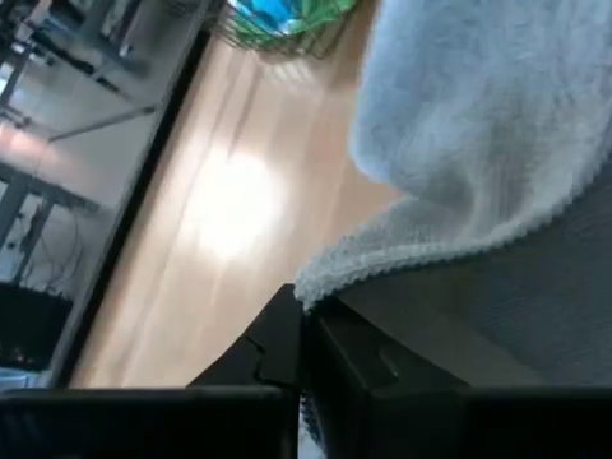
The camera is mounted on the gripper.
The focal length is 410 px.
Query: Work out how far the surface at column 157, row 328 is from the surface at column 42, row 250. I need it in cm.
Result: Approximately 295.4 cm.
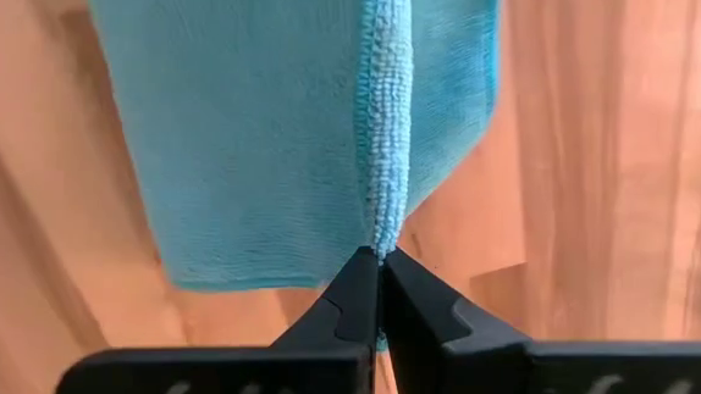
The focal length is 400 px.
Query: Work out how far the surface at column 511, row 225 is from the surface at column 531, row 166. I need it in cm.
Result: Approximately 3.1 cm.
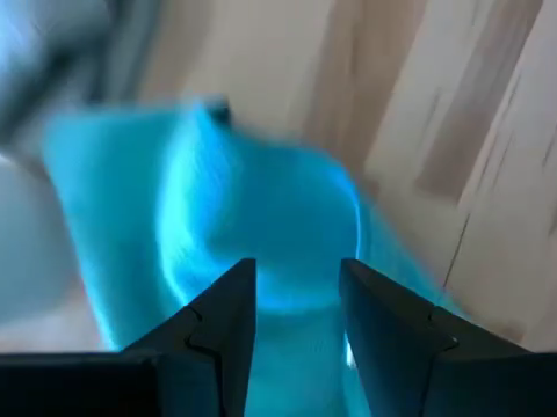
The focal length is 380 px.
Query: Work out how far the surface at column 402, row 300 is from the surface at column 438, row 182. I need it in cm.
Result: Approximately 10.3 cm.
